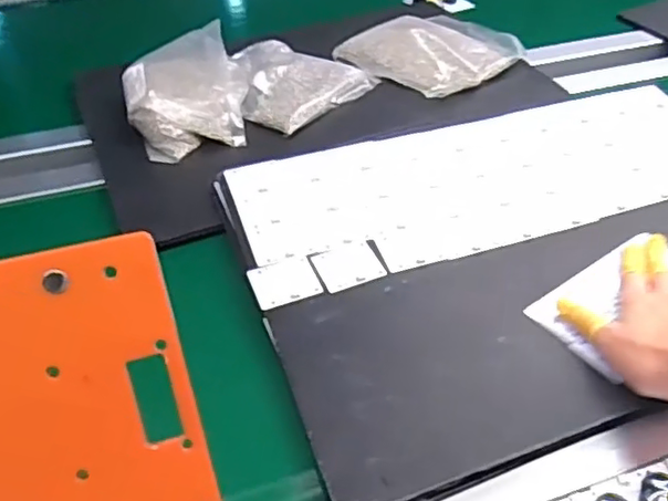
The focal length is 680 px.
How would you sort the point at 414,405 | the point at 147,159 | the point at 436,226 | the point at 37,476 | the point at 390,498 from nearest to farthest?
the point at 37,476 → the point at 390,498 → the point at 414,405 → the point at 436,226 → the point at 147,159

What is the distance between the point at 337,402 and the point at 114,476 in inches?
8.34

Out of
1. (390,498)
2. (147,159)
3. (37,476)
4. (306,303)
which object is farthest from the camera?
(147,159)

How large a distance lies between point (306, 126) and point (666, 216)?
36.5 cm

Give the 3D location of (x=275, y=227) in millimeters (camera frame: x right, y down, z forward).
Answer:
(-45, -18, 574)

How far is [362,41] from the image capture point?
0.825 meters

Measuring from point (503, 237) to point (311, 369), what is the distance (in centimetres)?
20.0

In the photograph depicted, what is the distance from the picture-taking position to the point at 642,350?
0.395 m

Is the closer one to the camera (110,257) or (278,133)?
(110,257)

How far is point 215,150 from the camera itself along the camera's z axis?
2.283ft

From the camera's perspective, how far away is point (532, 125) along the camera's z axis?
26.48 inches

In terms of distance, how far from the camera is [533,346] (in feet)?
1.520

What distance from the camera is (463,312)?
0.489 metres

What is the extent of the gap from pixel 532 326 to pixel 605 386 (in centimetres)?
7.0

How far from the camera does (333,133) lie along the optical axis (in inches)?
28.04

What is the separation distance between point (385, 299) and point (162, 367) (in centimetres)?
28.0

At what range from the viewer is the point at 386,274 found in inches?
20.78

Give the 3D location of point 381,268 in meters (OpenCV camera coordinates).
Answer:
(0.039, 0.015, 0.531)

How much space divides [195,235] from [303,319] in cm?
15.6

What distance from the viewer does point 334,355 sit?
1.534 feet

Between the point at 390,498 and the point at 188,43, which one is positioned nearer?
the point at 390,498

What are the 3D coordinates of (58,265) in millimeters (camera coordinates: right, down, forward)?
(-89, 6, 239)
